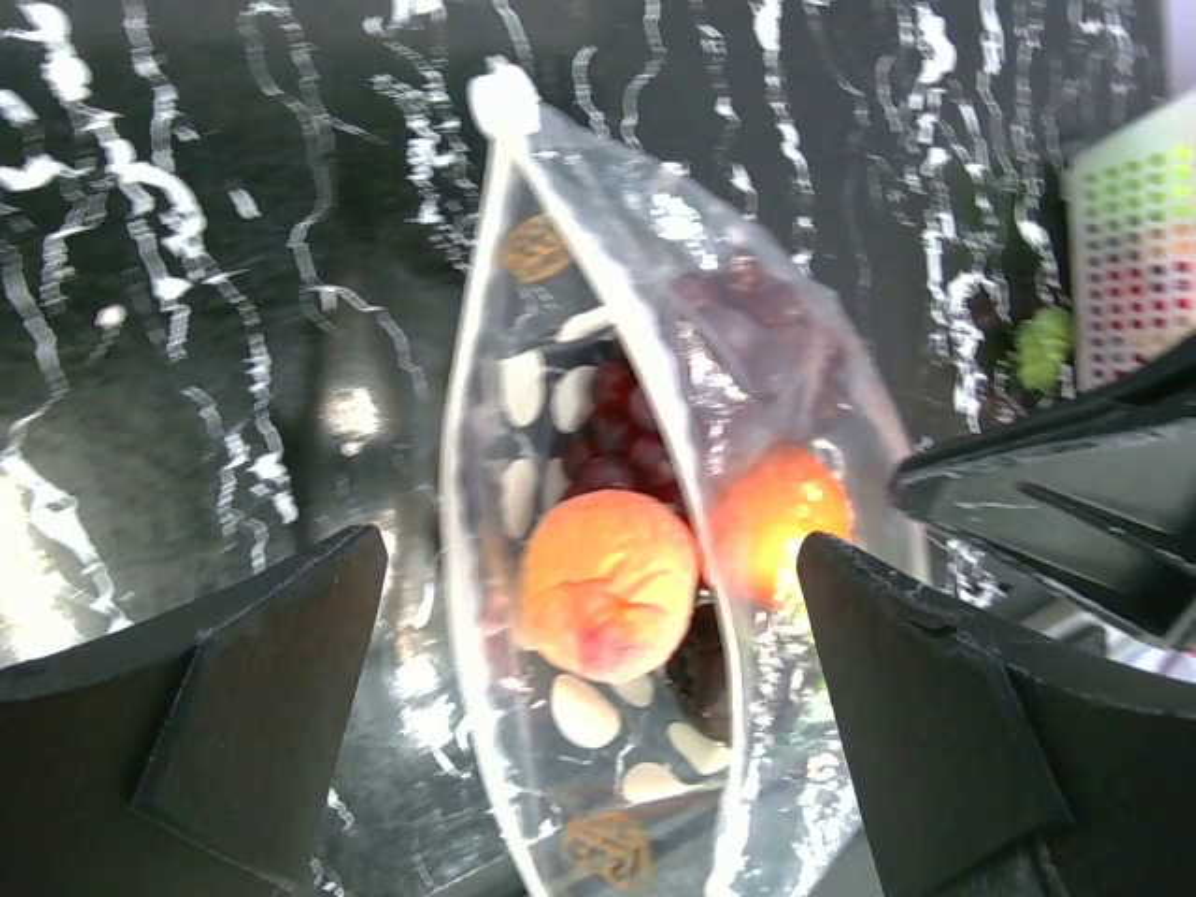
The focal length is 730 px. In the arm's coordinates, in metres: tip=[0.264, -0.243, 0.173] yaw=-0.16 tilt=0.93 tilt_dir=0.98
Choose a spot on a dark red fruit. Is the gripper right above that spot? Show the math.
Dark red fruit: at (649, 458)
Going straight down, the gripper lands at: (396, 483)
Offset right in the picture ≈ 0.082 m
Offset up in the picture ≈ 0.011 m
Picture right, in the arm's axes = (cos(yaw), sin(yaw)) = (cos(-0.16), sin(-0.16)) = (0.987, -0.159)
Picture up, in the arm's axes = (-sin(yaw), cos(yaw)) = (0.159, 0.987)
Move = offset right × picture right + offset up × picture up = 0.082 × (0.987, -0.159) + 0.011 × (0.159, 0.987) = (0.083, -0.002) m
Goal = tip + move = (0.264, -0.243) + (0.083, -0.002) = (0.347, -0.245) m
Length of the move = √(0.083² + (-0.002)²) = 0.083 m
Lined up (within 0.02 m)? 0.083 ≥ 0.02, so no
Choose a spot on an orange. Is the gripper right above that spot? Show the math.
Orange: at (608, 580)
Going straight down, the gripper lands at: (396, 483)
Offset right in the picture ≈ 0.049 m
Offset up in the picture ≈ -0.027 m
Picture right, in the arm's axes = (cos(yaw), sin(yaw)) = (cos(-0.16), sin(-0.16)) = (0.987, -0.159)
Picture up, in the arm's axes = (-sin(yaw), cos(yaw)) = (0.159, 0.987)
Move = offset right × picture right + offset up × picture up = 0.049 × (0.987, -0.159) + (-0.027) × (0.159, 0.987) = (0.044, -0.034) m
Goal = tip + move = (0.264, -0.243) + (0.044, -0.034) = (0.308, -0.277) m
Length of the move = √(0.044² + (-0.034)²) = 0.056 m
Lined up (within 0.02 m)? 0.056 ≥ 0.02, so no
